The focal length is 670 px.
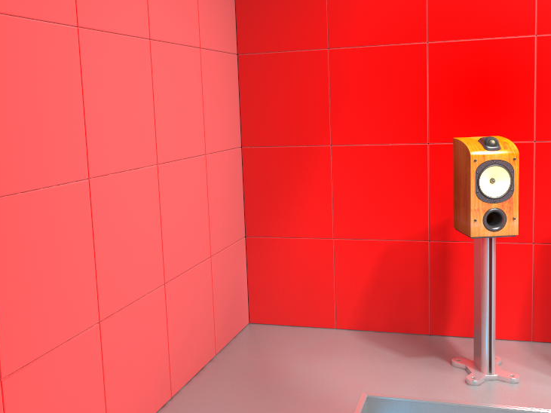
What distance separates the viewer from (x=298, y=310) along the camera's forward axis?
3704mm

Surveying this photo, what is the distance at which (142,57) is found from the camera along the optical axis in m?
2.59

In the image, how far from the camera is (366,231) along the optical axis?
352cm

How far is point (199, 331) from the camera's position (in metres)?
3.14

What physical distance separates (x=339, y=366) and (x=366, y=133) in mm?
1179

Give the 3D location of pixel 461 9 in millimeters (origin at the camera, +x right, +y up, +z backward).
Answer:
(900, 953, -3214)

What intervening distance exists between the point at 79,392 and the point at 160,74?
4.19 feet

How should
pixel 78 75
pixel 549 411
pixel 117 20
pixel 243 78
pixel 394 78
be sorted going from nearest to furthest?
pixel 78 75, pixel 117 20, pixel 549 411, pixel 394 78, pixel 243 78

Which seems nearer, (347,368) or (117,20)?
(117,20)

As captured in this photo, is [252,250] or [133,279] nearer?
[133,279]

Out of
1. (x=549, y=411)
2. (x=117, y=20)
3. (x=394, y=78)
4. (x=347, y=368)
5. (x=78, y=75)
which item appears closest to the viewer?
(x=78, y=75)

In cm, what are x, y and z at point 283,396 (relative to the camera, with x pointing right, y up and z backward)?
(3, -80, -284)

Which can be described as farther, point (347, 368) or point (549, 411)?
point (347, 368)

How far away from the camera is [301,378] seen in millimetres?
3022

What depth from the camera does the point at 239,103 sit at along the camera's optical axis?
11.9 ft

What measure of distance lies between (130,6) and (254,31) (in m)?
1.15

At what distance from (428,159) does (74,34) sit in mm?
1904

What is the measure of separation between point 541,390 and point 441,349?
584mm

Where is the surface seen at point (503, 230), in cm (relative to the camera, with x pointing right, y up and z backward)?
(95, -10, -280)

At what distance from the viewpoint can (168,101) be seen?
2.80 m

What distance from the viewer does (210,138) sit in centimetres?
324

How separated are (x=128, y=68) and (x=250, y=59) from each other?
3.90 feet

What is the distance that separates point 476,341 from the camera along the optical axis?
3.00 meters
